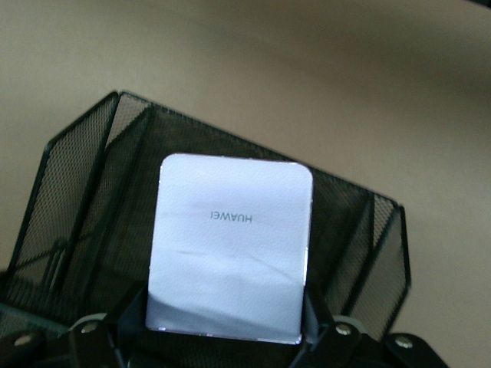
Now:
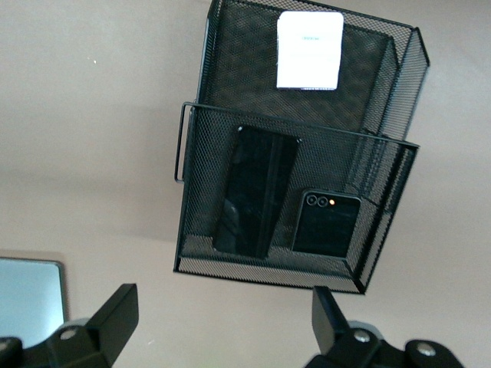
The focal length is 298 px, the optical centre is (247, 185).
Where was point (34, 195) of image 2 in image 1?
out of view
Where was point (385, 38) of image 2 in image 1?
[364, 195]
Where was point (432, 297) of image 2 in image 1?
out of view
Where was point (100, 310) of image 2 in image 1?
on the gripper
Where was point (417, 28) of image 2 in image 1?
[402, 207]
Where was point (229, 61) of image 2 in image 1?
[145, 183]
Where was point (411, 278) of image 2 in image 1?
out of view
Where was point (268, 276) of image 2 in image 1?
out of view
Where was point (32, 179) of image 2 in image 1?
out of view
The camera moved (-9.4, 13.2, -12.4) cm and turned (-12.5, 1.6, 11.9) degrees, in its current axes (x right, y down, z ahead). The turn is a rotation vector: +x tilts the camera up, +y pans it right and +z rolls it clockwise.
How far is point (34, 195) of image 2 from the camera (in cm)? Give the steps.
Same point in image 1: out of view, so can't triangulate
Depth ≈ 47.6 cm
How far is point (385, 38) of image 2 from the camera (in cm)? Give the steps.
Same point in image 1: (364, 195)
Lens distortion: small
With the camera's turn undone = (364, 195) rotated by (12.5, -1.6, -11.9) degrees = (350, 106)
Shift in y = 106 - 38 = 68 px
Pixels from centre = 106 - 185 = -79 px
Depth = (focal length × move down - pixels from centre × move ahead) / shift = (298 × 13.2 - (-79) × (-12.4)) / 68 = (3933.6 - 979.6) / 68 = 2954 / 68 = 43.4 cm
